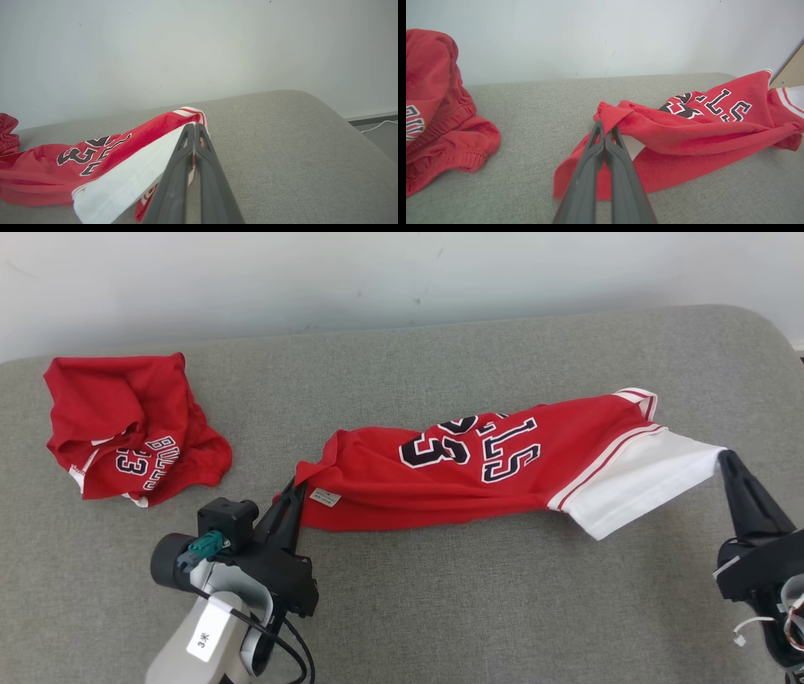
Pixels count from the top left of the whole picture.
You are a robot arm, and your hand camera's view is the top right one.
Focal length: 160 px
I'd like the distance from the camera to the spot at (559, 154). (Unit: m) 0.168 m
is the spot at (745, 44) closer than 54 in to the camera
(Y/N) Y
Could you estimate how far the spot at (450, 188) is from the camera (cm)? 12.8 cm
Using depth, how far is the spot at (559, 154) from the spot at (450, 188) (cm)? 9.7 cm
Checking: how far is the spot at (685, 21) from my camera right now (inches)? 20.5 in
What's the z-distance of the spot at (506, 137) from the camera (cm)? 17.7 cm
